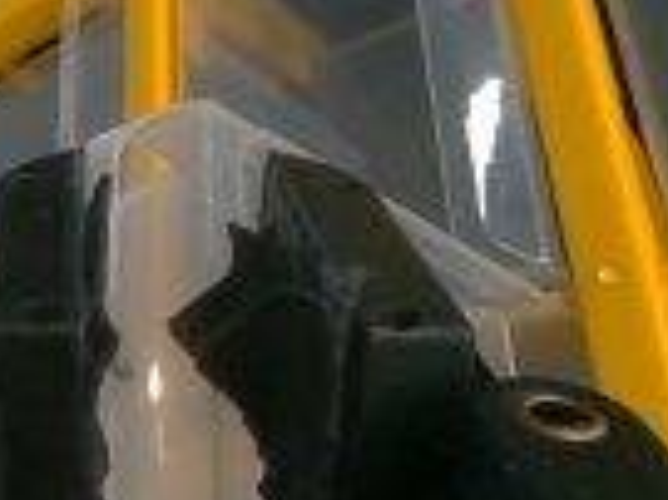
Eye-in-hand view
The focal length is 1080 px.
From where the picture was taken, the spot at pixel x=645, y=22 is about 0.201m away.
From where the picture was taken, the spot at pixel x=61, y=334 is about 0.078m away.
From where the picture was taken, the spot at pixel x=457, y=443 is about 0.081m away.
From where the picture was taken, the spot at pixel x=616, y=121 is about 0.191m away.
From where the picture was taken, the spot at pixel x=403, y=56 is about 0.226m away.
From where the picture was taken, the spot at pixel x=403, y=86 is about 0.224m away.
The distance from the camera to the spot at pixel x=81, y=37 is 0.271m.
